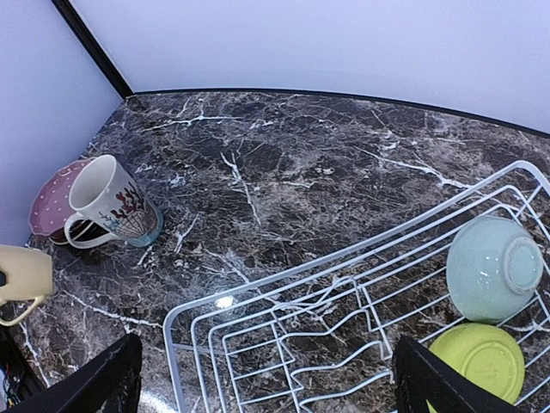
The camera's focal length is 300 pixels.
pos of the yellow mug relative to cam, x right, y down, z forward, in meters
(-0.325, 0.083, 0.300)
